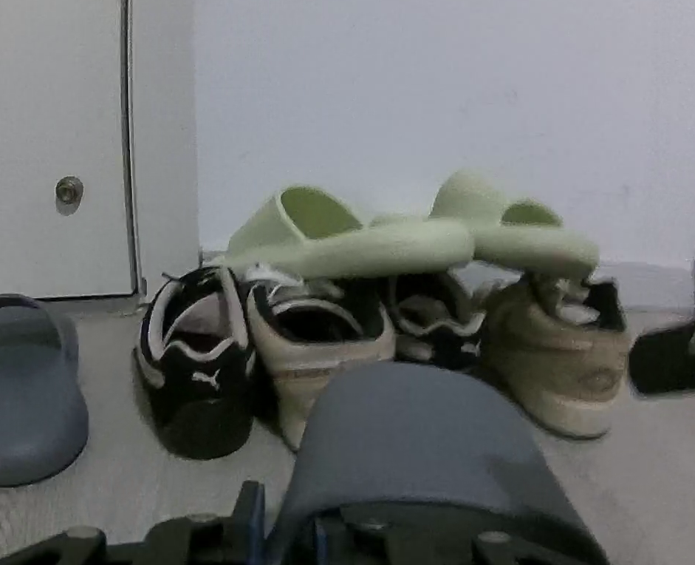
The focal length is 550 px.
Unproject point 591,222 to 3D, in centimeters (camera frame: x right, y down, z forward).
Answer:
(31.1, -8.4, 65.6)

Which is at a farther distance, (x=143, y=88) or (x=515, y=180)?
(x=515, y=180)

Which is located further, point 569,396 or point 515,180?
point 515,180

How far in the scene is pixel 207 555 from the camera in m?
0.089

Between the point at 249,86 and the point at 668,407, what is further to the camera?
the point at 249,86

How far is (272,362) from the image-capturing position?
0.346 m

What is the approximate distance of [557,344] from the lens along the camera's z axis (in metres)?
0.387

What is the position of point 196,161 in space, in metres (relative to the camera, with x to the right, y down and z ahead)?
(-0.154, -0.128, 0.550)

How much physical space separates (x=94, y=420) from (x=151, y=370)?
0.083 m

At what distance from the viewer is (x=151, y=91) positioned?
0.516m

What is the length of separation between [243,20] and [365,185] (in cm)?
22.1

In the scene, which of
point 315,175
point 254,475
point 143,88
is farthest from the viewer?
point 315,175

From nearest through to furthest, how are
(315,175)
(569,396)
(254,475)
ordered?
1. (254,475)
2. (569,396)
3. (315,175)

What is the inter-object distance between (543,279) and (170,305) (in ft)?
0.983

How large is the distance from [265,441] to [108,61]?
1.345ft

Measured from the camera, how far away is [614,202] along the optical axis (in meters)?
0.652

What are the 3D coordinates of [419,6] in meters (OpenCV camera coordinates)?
(0.081, -0.298, 0.539)

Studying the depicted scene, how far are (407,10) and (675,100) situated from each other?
37.8 cm

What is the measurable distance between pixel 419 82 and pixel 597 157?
245 millimetres

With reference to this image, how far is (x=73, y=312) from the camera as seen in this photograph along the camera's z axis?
56.7cm

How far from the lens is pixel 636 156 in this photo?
2.084ft

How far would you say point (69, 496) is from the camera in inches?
11.76

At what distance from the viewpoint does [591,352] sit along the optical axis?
0.374 meters
